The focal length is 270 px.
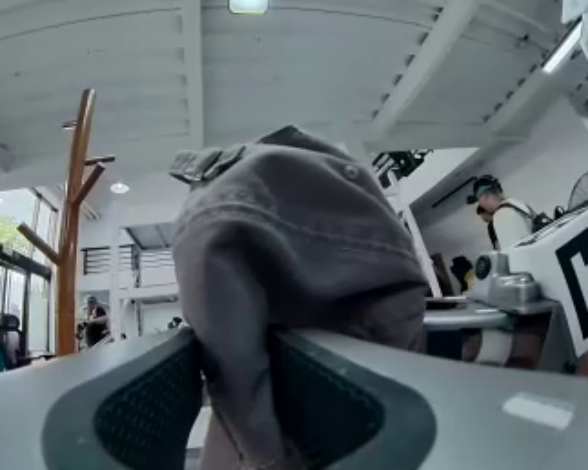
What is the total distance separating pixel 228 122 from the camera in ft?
7.580

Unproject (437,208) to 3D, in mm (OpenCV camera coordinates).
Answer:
(3005, -482, 5594)

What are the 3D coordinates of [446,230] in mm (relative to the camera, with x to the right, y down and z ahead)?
(3126, -30, 5489)

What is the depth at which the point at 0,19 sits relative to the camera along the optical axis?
690 millimetres

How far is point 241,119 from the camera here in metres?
2.310

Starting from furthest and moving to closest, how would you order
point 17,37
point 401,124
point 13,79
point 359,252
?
point 401,124 → point 13,79 → point 17,37 → point 359,252

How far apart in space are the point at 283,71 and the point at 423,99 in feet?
5.576

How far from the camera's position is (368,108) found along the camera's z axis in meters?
2.676

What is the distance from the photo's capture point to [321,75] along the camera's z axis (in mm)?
2083

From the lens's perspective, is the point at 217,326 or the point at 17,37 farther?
the point at 17,37

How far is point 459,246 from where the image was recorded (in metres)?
5.296

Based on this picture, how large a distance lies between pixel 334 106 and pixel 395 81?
655 mm

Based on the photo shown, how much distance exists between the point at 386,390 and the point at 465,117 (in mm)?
4251

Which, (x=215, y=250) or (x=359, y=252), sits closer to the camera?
(x=215, y=250)

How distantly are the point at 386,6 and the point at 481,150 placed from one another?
330.8 centimetres

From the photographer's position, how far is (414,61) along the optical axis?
2.134 meters

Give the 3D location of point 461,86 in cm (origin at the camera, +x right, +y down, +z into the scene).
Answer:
(193.8, -155.2, 265.7)

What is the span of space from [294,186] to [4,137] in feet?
9.590

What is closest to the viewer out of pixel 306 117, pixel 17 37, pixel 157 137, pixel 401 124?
pixel 17 37

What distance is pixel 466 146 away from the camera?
357.1 centimetres

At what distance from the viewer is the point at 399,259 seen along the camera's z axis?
119 mm

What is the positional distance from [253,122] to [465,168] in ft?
13.029

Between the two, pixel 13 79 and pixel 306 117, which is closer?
pixel 13 79
